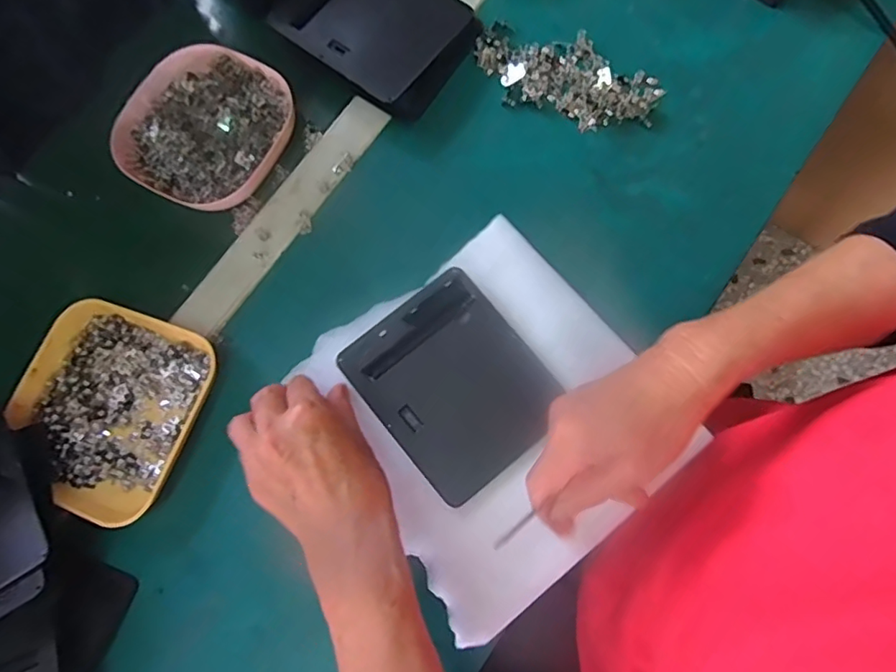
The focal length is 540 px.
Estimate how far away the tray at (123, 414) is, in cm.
40.7
